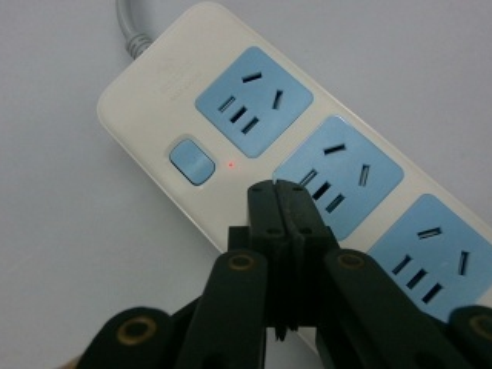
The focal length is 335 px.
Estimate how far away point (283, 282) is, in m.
0.08
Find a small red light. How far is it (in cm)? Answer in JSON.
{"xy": [231, 165], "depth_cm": 12.4}
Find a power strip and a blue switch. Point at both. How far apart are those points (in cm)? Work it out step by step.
Power strip: pixel (322, 171), depth ≈ 11.9 cm
Blue switch: pixel (194, 162), depth ≈ 12.6 cm
Gap across the image ≈ 4.7 cm
Depth gap = 12.6 - 11.9 = 0.7 cm
Distance = √(gap across the image² + depth gap²) = √(4.7² + 0.7²) = 4.8 cm
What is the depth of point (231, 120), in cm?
12.7
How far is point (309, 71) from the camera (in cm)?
15.9
